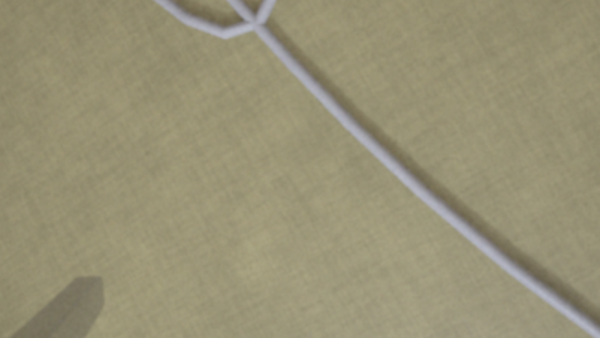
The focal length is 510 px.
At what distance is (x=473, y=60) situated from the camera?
0.186m

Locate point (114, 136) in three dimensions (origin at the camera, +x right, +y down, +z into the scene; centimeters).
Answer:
(-8.5, -1.5, 23.0)

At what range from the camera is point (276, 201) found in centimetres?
21.4

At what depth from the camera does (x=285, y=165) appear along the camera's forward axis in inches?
8.29

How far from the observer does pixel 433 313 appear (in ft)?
0.666

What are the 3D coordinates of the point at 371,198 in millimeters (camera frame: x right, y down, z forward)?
(29, 11, 203)

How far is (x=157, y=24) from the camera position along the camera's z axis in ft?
0.713

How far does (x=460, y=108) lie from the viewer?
0.623ft

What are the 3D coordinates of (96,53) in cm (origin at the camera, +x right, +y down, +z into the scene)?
(-9.3, -5.3, 22.7)

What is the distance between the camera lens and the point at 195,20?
0.207 m

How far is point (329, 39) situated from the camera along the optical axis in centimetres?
19.9

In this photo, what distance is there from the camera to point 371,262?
0.678ft
